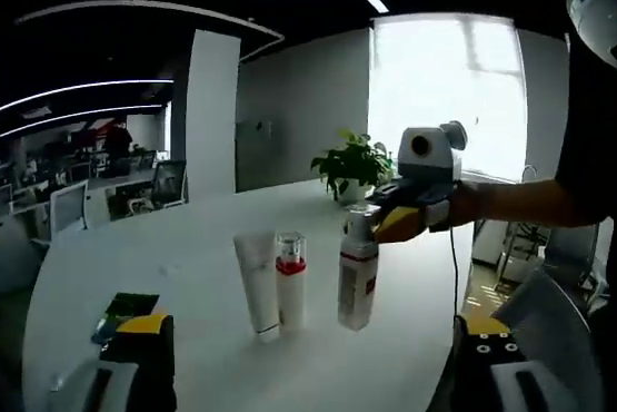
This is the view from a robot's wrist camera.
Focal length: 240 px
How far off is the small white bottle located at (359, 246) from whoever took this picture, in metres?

roughly 0.190 meters

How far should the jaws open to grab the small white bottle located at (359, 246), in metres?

roughly 0.033 meters

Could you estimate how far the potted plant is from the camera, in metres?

roughly 1.046 meters

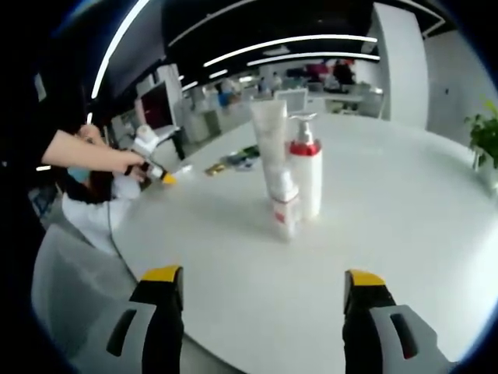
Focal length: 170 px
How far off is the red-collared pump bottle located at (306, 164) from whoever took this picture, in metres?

roughly 0.198 meters

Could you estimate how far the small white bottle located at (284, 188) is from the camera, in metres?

roughly 0.184 meters

